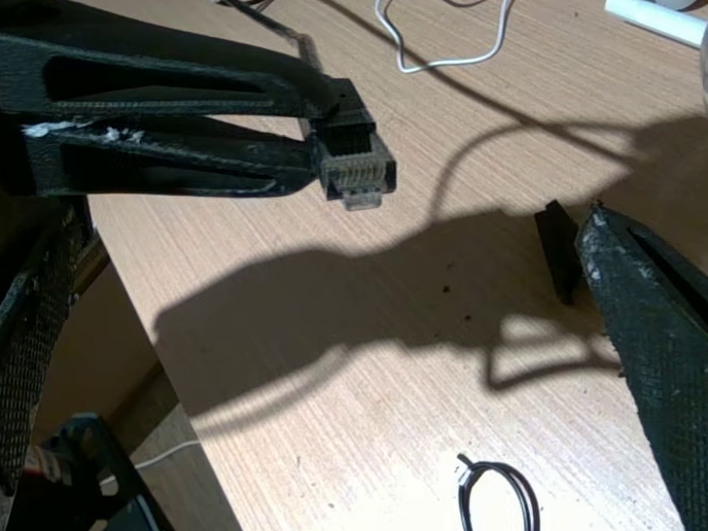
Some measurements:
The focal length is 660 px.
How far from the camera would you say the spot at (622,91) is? I'd estimate 42.4 centimeters.
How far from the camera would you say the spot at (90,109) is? I'd estimate 13.5 centimeters.
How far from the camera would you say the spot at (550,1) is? I'd estimate 47.9 centimeters.
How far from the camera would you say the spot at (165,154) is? I'd estimate 13.9 centimeters.
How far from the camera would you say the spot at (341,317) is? I'd estimate 47.6 centimeters.
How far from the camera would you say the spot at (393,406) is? I'd estimate 42.7 centimeters.
